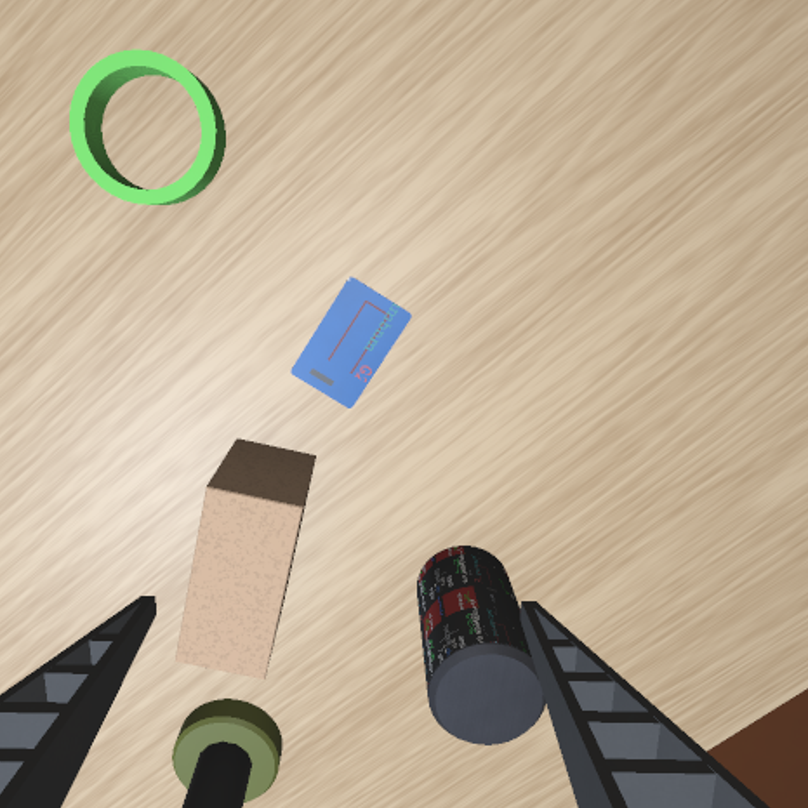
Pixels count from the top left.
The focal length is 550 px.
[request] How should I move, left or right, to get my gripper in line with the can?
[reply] right
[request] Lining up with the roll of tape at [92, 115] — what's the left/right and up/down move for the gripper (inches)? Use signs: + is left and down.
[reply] (+7.0, -6.4)
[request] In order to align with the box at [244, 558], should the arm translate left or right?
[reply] left
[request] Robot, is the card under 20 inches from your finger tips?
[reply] yes
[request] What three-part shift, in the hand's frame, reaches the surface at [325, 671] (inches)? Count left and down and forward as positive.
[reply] (+1.3, +10.9, +11.0)
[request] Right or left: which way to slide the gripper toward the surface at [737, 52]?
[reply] right
